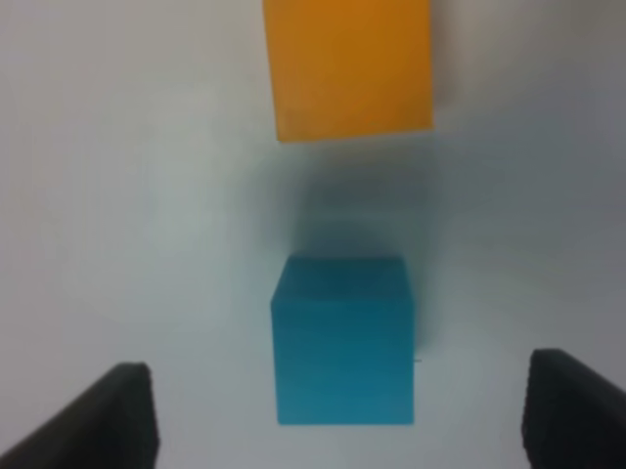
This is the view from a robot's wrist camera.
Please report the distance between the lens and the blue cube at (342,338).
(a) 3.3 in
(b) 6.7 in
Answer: b
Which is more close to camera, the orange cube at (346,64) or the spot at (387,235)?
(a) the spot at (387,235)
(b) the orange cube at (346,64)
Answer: b
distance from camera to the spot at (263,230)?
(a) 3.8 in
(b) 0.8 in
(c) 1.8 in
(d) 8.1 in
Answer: d
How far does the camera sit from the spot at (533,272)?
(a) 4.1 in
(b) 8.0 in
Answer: b
